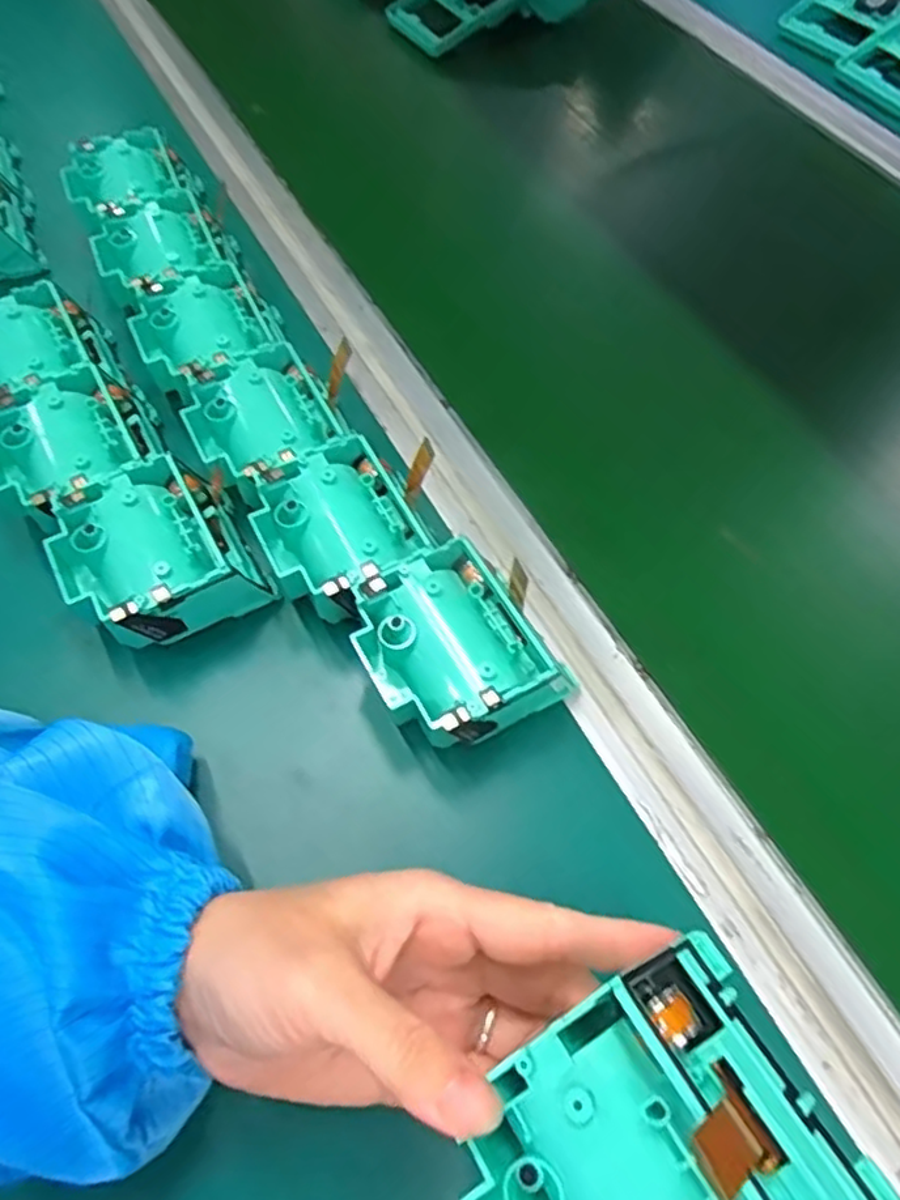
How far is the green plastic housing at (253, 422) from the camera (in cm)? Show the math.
Opposite edges: (198, 452), (314, 381)
Physical span ≈ 6.8 cm
Span in pixels = √((314 - 198)² + (452 - 381)²) = 136 px
Focal length ≈ 770 px
Distance = focal length × physical span / span in pixels = 770 × 6.8 / 136 = 38.5 cm
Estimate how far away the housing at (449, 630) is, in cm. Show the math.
Opposite edges: (411, 560), (497, 733)
Physical span ≈ 8.2 cm
Span in pixels = √((497 - 411)² + (733 - 560)²) = 193 px
Distance = focal length × physical span / span in pixels = 770 × 8.2 / 193 = 32.7 cm
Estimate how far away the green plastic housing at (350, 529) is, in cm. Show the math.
Opposite edges: (257, 488), (349, 616)
Physical span ≈ 7.3 cm
Span in pixels = √((349 - 257)² + (616 - 488)²) = 158 px
Distance = focal length × physical span / span in pixels = 770 × 7.3 / 158 = 35.6 cm
